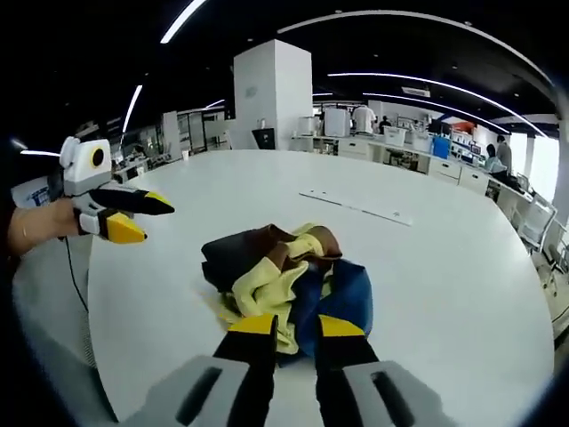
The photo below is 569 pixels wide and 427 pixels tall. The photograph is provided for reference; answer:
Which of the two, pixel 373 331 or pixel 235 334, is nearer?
pixel 235 334

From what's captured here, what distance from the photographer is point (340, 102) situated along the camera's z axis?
16.732ft

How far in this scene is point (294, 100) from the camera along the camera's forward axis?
2.498m

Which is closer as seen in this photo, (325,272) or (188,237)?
(325,272)

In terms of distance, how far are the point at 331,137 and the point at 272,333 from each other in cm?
242.7

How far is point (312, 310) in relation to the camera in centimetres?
14.3

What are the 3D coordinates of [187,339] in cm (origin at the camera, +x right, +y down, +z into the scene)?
(-11.9, 12.4, 15.8)

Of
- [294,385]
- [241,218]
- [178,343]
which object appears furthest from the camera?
[241,218]

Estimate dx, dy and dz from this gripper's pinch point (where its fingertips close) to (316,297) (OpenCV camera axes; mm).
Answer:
(9, 4, 25)

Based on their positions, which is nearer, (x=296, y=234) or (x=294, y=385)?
(x=294, y=385)

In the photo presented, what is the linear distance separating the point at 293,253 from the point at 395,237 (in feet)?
0.801

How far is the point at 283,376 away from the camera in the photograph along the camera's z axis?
132 millimetres

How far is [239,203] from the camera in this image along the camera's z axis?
462 mm

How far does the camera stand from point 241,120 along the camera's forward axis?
9.057 ft

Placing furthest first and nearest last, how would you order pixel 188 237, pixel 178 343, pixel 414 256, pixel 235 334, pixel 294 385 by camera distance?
pixel 188 237
pixel 414 256
pixel 178 343
pixel 294 385
pixel 235 334

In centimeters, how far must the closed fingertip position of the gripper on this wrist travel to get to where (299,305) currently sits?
2.5

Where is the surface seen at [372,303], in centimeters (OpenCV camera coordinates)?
(7.2, 6.9, 15.1)

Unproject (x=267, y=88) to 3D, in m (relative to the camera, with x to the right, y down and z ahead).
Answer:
(-0.401, -2.115, 2.233)

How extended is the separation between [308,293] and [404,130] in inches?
87.80

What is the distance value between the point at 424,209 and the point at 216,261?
494 mm

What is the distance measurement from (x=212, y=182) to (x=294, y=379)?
2.206 feet

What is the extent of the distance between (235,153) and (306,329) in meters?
1.388

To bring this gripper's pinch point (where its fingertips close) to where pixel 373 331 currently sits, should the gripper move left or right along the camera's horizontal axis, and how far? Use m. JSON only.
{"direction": "right", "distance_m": 0.075}

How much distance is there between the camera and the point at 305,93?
2611mm

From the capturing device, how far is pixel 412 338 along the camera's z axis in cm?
14.9

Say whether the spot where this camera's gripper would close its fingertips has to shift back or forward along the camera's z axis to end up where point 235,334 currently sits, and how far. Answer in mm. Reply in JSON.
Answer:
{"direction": "back", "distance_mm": 45}

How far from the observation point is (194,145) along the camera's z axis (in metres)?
5.473
